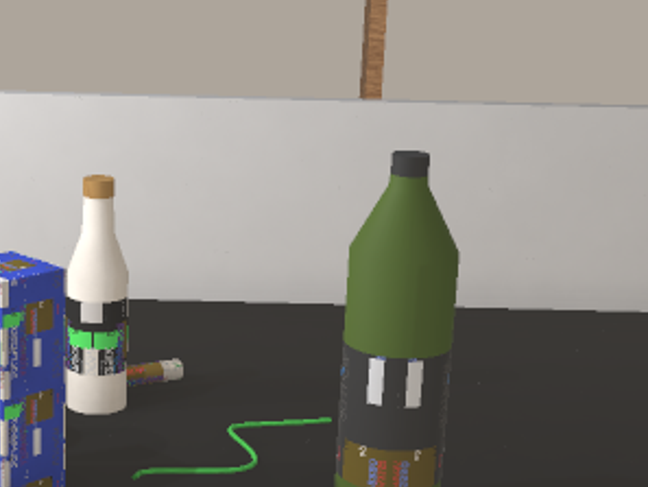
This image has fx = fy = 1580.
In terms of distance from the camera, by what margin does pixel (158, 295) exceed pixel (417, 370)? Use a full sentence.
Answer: Along the optical axis, pixel (158, 295) is offset behind pixel (417, 370) by 0.66 metres.
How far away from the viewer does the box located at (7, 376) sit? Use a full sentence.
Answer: The distance between the lens and the box located at (7, 376) is 1.28 metres.
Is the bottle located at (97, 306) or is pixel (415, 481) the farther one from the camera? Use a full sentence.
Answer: Between the bottle located at (97, 306) and pixel (415, 481), the more distant from the lens is the bottle located at (97, 306).
